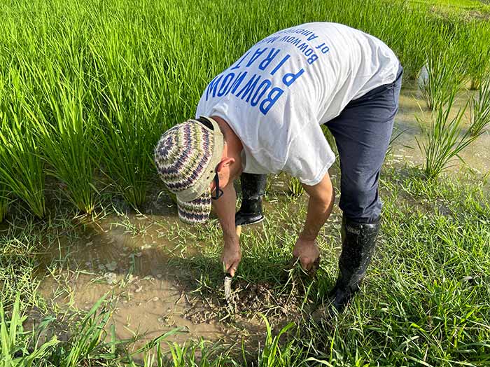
Is the breadth of the knit hat at column 190, row 165 smaller than 1 ft?
[A] No [B] Yes
=> B
How wide is the black rubber boot at column 353, row 260, for grasping purposes?
[A] 0.3 ft [B] 0.5 ft
=> A
How long is the knit hat at column 190, row 165 please?
[A] 0.9 ft [B] 1.8 ft [C] 3.4 ft
=> A
How much is the width of the white t-shirt at column 295, row 94?
[A] 5.4 ft [B] 2.5 ft [C] 3.7 ft [D] 1.7 ft
=> D
Range to the black rubber boot at column 353, row 260?
[A] 5.2 ft [B] 2.7 ft [C] 0.7 ft [D] 1.4 ft
=> A
How much distance separates the camera from the white t-shirt at column 295, row 94?
[A] 4.2 ft [B] 6.8 ft
=> A
